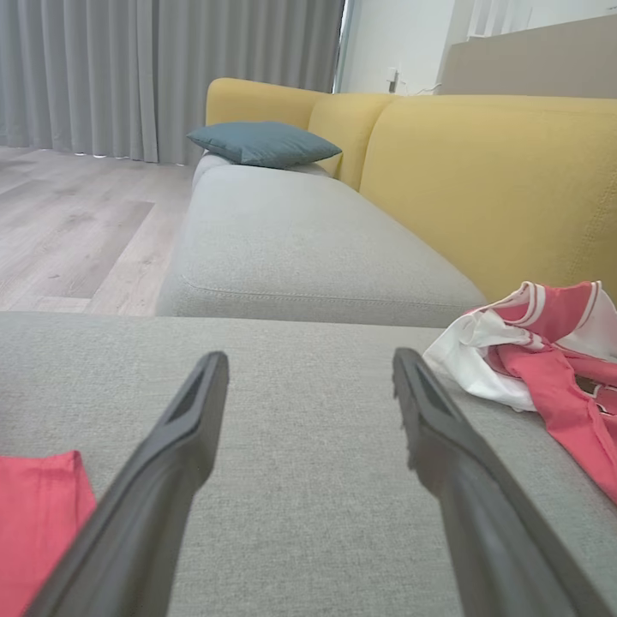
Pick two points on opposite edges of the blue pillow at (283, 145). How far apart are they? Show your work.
True size ~ 65.1 cm
Opposite edges: (187, 135), (340, 152)
Size in the image = sqrt((340 - 187)**2 + (152 - 135)**2) = 154 px
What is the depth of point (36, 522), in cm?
19.7
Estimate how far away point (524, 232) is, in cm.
71.1
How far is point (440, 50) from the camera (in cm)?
166.6
